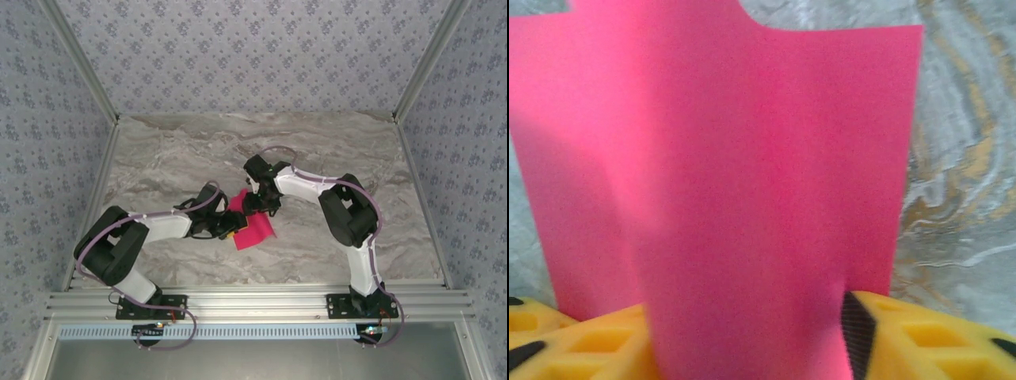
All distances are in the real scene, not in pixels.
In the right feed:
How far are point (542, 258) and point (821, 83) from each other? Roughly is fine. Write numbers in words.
one hundred twenty-eight millimetres

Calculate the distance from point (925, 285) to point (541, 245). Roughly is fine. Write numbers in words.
one hundred thirty-nine millimetres

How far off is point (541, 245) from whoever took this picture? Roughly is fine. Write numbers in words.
one hundred twenty-three millimetres

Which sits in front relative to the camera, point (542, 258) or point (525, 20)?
point (525, 20)

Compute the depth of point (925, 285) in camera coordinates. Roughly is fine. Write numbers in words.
eighty-five millimetres

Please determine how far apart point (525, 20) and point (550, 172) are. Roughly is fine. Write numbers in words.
forty-eight millimetres

